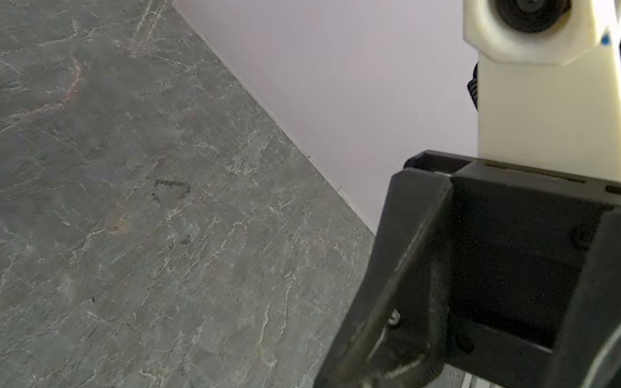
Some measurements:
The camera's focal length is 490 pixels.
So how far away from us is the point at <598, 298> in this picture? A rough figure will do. 109 millimetres
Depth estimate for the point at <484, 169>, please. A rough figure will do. 159 millimetres
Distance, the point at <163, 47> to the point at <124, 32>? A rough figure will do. 54 millimetres
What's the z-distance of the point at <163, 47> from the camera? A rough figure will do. 713 millimetres
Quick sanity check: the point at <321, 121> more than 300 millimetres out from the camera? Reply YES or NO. YES
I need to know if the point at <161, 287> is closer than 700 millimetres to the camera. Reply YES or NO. YES
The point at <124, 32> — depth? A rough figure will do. 684 millimetres
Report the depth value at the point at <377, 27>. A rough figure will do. 685 millimetres
